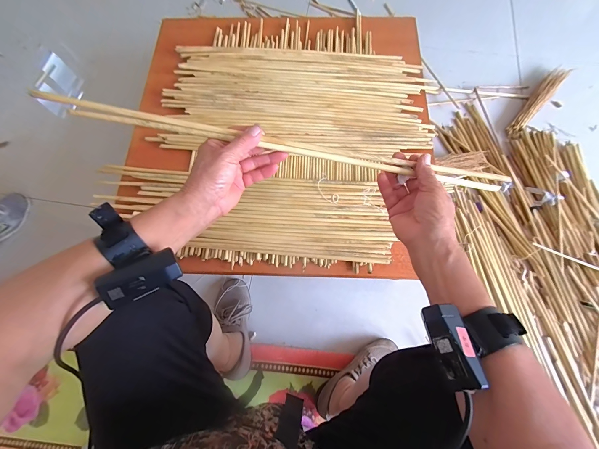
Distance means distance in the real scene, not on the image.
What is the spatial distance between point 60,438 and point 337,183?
2.898 feet

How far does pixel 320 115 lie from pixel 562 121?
859 mm

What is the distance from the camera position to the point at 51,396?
24.97 inches

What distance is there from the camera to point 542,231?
711 millimetres

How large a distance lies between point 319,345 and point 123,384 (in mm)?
461

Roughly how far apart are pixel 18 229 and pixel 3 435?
20.25 inches

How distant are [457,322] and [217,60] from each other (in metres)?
0.713

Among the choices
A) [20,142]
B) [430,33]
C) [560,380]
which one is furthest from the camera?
[430,33]

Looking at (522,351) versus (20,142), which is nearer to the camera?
(522,351)

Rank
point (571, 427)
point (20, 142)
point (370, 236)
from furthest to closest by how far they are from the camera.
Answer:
point (20, 142) → point (370, 236) → point (571, 427)

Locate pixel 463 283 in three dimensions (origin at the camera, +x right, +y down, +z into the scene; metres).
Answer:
(0.170, 0.061, 0.273)

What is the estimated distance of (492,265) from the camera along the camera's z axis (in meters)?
0.700

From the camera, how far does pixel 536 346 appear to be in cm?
66.5

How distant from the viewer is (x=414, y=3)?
1.012 m

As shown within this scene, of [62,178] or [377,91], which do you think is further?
[62,178]

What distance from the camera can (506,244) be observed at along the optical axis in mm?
721

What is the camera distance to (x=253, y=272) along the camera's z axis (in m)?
0.516

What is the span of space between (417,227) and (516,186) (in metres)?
0.656

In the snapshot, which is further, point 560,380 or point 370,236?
point 560,380

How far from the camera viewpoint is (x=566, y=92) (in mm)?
895

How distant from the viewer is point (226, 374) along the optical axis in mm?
575

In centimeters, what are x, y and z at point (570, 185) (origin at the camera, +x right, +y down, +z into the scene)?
(75.2, -10.8, 73.3)

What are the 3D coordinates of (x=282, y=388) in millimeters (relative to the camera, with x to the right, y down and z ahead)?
(-40, 398, 641)
